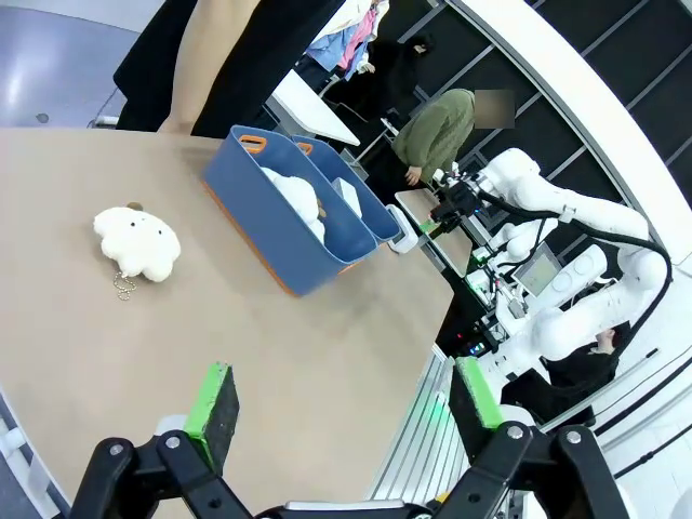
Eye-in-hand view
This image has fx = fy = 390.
What's the distance from my viewpoint to point (516, 72)? -> 382 cm
What distance is there between point (516, 72) and point (358, 304)? -> 431 cm
Which is the closer of the two, point (667, 162) or point (456, 30)? -> point (667, 162)
I'd like the distance from the camera to point (497, 31). -> 370 cm
